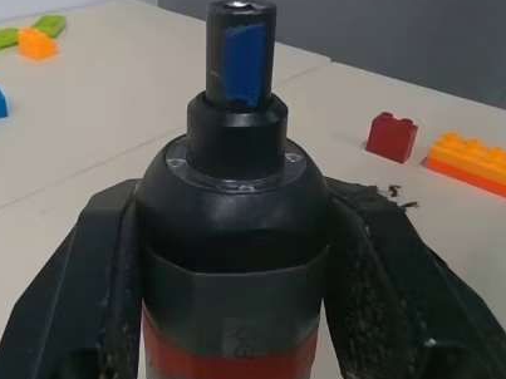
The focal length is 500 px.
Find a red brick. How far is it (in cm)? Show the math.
Location: (393, 134)
Edges: (370, 129), (413, 144)
Size in pixels = sqrt((413 - 370)**2 + (144 - 129)**2) = 46 px
Physical size ~ 3.3 cm
Distance from the camera = focal length * physical size / size in pixels = 500 * 3.3 / 46 = 35.9 cm
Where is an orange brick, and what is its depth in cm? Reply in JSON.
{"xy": [477, 161], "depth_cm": 34.6}
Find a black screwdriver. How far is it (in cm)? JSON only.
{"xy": [234, 222], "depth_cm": 7.2}
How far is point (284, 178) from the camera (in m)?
0.077
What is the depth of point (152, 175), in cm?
8.2
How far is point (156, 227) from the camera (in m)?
0.077
